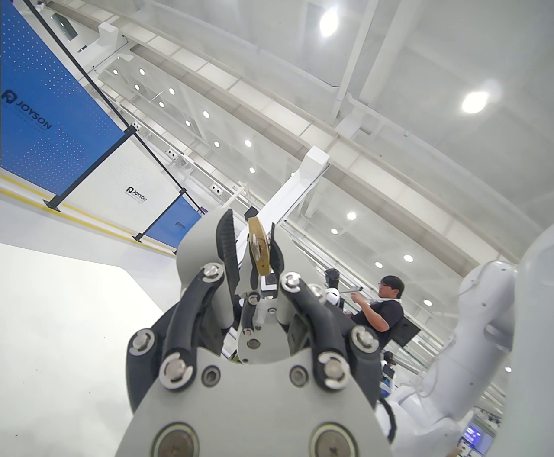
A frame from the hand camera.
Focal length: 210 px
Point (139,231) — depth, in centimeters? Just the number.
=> 335.0
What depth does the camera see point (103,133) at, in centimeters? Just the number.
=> 193.9
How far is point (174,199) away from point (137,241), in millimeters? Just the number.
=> 889
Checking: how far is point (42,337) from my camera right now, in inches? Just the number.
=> 10.5
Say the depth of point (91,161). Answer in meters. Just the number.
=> 2.027
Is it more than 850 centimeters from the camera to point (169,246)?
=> nope
